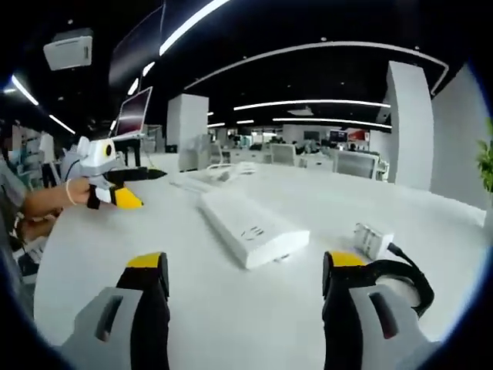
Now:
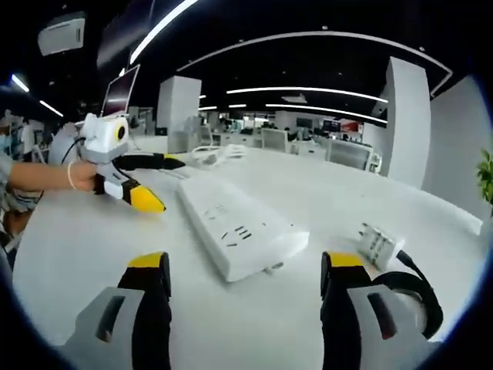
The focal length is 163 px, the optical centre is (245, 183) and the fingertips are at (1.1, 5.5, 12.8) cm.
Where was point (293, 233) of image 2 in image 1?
[294, 232]
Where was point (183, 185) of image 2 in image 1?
[204, 199]
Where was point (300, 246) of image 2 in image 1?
[302, 242]
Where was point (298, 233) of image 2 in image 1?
[300, 232]
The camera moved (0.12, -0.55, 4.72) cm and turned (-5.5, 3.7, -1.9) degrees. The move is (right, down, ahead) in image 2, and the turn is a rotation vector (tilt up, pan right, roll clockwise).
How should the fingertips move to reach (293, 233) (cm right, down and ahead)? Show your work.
Same point in image 1: (294, 232)
Lens distortion: small
Corrected for the turn = (294, 232) rotated by (5.5, -3.7, 1.9) degrees = (280, 216)
Disparity in y = 216 - 233 = -17 px
Pixels from centre = 216 - 183 = 33 px
Depth = (focal length · move down - pixels from centre · move ahead) / disparity = (163 · (-0.55) - 33 · 4.72) / (-17) = (-89.65 - 155.76) / (-17) = -245.41 / (-17) = 14.4 cm
Right of the camera ≈ 4.5 cm
Down from the camera ≈ 4.8 cm
From the fingertips = (right, down, depth) - fingertips = (4.5, 4.8, 14.4) - (1.1, 5.5, 12.8) = (3.4, -0.7, 1.6) cm
If I closed now, would that point be between the fingertips? no
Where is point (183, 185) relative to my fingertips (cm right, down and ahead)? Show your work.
Same point in image 1: (204, 199)
Lens distortion: small
Corrected for the turn = (204, 199) rotated by (5.5, -3.7, 1.9) degrees = (193, 182)
Disparity in x = 193 - 183 = 10 px
Pixels from centre = 193 - 245 = -52 px
Depth = (focal length · move right - pixels from centre · move ahead) / disparity = (163 · 0.12 - (-52) · 4.72) / 10 = (19.56 - (-245.44)) / 10 = 265 / 10 = 26.5 cm
Right of the camera ≈ -10.6 cm
Down from the camera ≈ 0.3 cm
From the fingertips = (right, down, depth) - fingertips = (-10.6, 0.3, 26.5) - (1.1, 5.5, 12.8) = (-11.7, -5.2, 13.7) cm
If I closed now, would that point be between the fingertips? no
